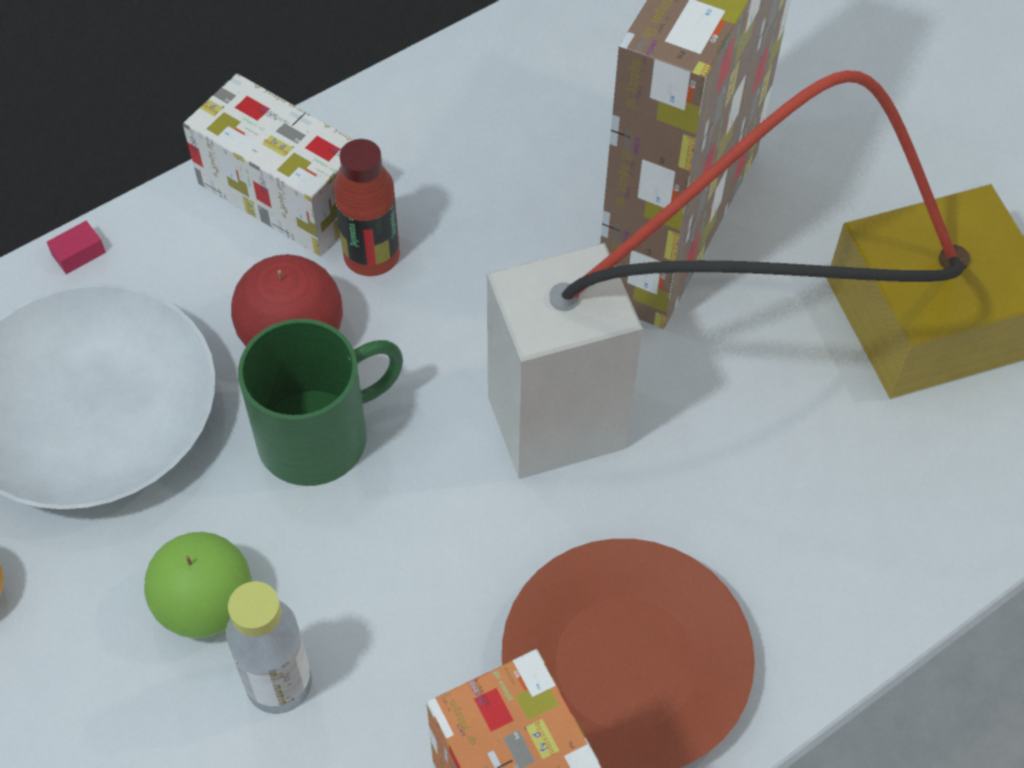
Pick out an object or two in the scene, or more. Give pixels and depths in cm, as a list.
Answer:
- bowl (97, 394): 114.7 cm
- bottle (267, 649): 94.4 cm

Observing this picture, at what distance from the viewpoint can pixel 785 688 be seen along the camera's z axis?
40.83 inches

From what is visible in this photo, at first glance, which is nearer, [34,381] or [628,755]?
[628,755]

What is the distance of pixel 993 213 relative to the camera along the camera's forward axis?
45.37 inches

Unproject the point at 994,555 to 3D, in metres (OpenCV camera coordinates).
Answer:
(0.335, 0.119, 1.089)

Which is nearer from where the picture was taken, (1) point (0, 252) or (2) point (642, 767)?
(2) point (642, 767)

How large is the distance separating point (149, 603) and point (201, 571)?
0.144 feet

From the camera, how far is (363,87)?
51.63 inches

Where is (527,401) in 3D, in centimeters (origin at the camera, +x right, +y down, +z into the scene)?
(1.0, 1.1, 102.8)

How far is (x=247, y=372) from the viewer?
3.513ft

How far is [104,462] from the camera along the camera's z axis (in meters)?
1.117

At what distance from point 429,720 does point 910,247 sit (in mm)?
523

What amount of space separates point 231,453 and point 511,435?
0.204 meters

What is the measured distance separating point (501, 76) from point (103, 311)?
0.391 m

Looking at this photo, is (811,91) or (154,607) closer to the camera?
(811,91)

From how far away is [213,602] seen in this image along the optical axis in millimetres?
1008

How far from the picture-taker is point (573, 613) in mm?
1059

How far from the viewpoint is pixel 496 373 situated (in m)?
1.087
